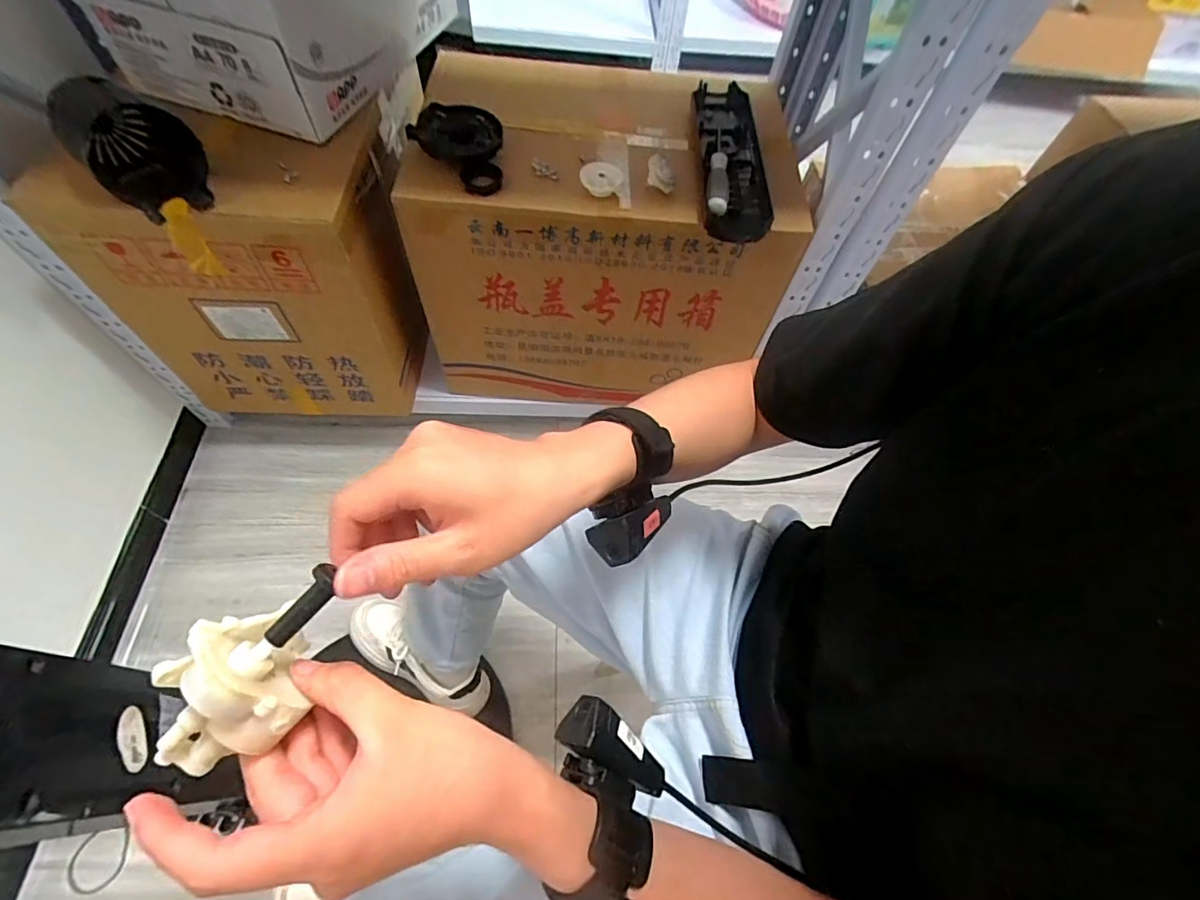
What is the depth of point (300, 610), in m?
0.224
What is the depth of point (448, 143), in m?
0.713
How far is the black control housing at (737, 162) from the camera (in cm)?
73.9
